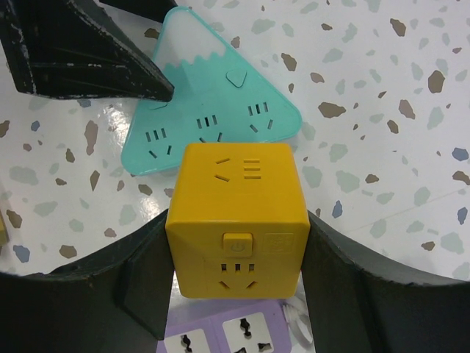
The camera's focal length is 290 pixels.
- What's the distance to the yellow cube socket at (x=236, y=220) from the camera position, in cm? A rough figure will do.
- ~11 cm
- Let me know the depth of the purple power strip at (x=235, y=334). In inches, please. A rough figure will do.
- ~9 in
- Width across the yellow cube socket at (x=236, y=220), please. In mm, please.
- ~56 mm
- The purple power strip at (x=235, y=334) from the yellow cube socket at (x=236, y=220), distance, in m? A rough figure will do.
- ~0.15 m
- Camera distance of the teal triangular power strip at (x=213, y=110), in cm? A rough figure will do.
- ~23 cm
